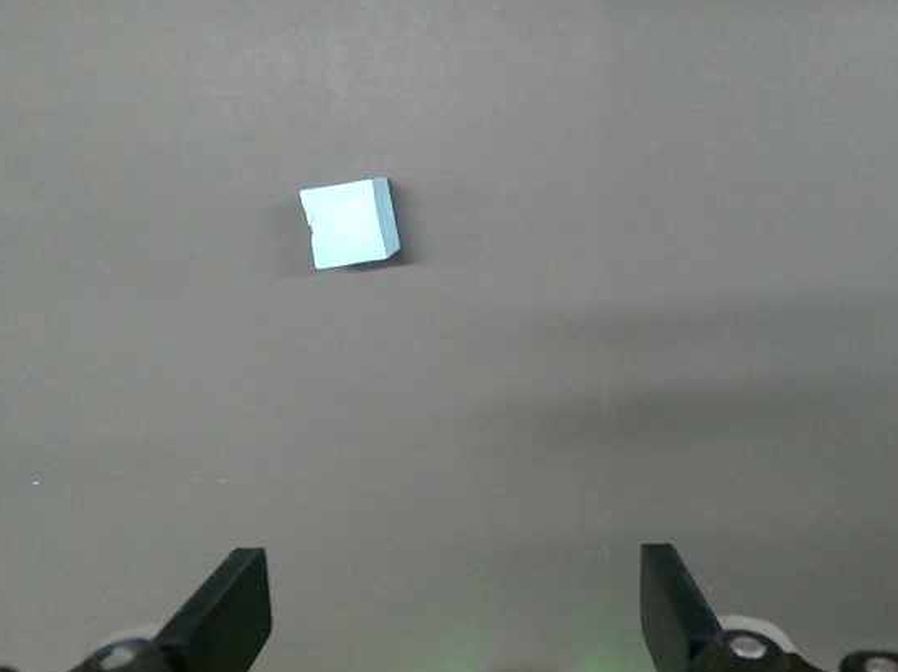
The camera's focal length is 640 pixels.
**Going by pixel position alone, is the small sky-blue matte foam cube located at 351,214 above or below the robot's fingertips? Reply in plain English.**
The small sky-blue matte foam cube located at 351,214 appears above the robot's fingertips in the picture.

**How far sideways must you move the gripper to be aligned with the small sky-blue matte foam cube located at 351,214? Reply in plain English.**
About 103 millimetres left.

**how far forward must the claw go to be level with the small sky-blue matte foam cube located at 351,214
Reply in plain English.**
Something like 342 millimetres.

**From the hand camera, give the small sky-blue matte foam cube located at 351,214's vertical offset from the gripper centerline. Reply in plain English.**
Approximately 134 millimetres up.

